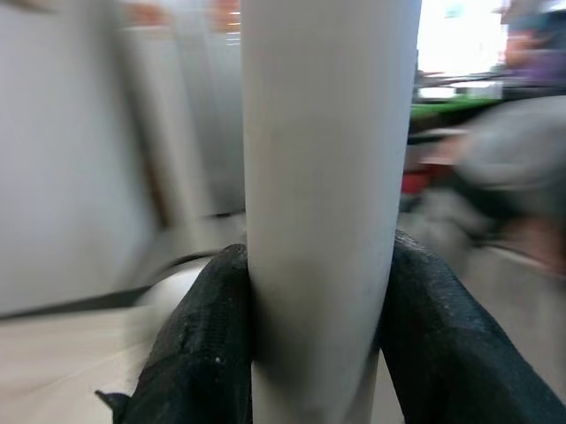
Q: distance between pixel (320,371) and pixel (320,315)? (in cm) Number only. Answer: 1.4
Could you estimate how far pixel (274,344) is from the camera? (in cm) Number only. Answer: 7.5
what depth is pixel (222,324) at
(in cm) Number only. Answer: 6.2
